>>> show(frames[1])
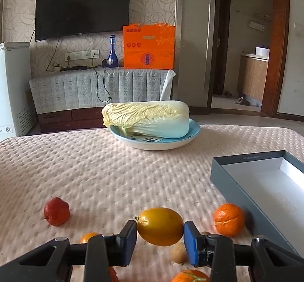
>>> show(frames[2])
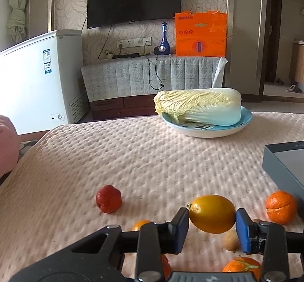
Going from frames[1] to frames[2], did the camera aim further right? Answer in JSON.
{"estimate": "no"}

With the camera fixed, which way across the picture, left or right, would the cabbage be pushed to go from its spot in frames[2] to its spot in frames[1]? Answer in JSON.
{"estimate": "left"}

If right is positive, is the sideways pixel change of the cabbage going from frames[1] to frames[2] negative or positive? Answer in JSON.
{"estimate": "positive"}

